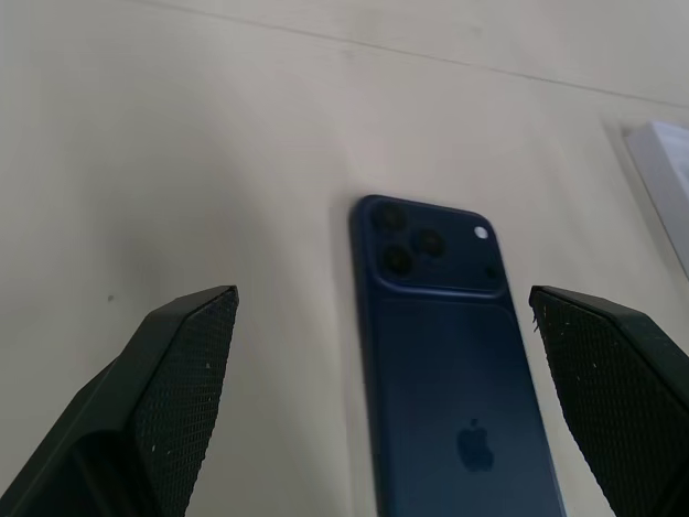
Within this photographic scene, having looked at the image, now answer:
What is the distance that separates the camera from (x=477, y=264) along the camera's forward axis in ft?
0.664

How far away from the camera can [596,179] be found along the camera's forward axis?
0.952 feet

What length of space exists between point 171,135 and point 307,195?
59 mm

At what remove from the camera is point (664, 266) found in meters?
0.282

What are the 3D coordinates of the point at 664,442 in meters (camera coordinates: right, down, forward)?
(0.045, 0.026, 0.060)

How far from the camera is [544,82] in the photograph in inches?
12.23

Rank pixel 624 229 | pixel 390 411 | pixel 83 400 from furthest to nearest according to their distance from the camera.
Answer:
1. pixel 624 229
2. pixel 390 411
3. pixel 83 400

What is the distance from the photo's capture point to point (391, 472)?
0.149 meters

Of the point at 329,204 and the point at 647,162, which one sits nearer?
the point at 329,204

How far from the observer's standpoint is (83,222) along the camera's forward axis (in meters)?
0.145

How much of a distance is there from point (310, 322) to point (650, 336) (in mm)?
115

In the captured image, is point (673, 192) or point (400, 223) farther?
point (673, 192)

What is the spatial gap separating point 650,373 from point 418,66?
0.770 ft

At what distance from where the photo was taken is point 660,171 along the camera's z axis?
0.983ft

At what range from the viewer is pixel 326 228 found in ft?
0.607

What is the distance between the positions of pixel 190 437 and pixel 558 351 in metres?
0.074

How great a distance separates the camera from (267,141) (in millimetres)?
190

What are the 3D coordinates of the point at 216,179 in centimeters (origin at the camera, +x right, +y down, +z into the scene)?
(-5.1, -3.2, 17.3)

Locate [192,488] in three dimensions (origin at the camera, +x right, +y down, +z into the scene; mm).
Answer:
(-26, 40, 74)

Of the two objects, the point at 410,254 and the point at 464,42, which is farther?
the point at 464,42

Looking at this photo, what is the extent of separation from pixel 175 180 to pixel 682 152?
0.373 m

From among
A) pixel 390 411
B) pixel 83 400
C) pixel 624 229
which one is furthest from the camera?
pixel 624 229

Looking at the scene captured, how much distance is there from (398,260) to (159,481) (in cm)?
13.5
